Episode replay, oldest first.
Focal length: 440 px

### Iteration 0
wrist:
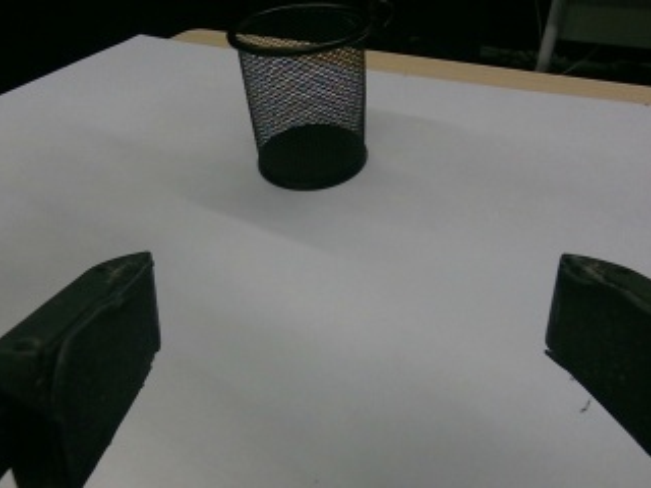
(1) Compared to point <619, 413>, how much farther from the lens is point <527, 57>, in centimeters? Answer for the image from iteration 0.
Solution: Roughly 176.4cm.
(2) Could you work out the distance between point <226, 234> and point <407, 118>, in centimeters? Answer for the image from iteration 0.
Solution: Roughly 18.7cm.

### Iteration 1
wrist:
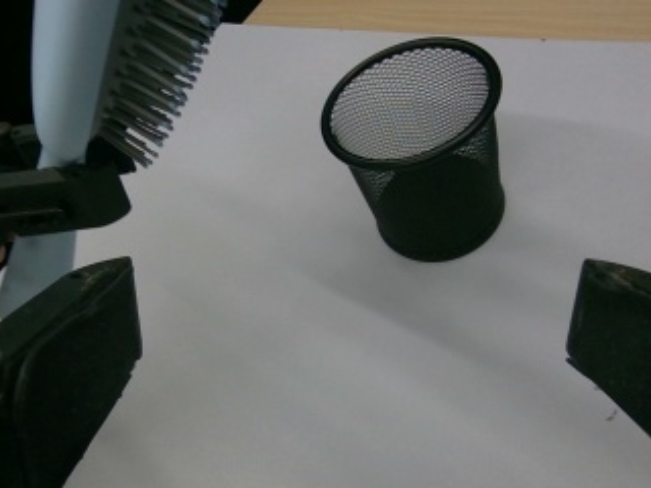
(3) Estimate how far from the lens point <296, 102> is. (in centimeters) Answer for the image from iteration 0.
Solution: Roughly 26.7cm.
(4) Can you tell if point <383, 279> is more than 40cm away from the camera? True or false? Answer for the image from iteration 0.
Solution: False.
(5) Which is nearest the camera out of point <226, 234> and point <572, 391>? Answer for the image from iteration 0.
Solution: Point <572, 391>.
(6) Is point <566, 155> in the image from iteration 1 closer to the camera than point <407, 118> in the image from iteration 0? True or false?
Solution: True.
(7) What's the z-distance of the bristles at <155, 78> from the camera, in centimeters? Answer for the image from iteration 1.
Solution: Roughly 13.8cm.
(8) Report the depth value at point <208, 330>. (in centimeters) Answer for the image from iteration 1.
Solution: Roughly 31.9cm.
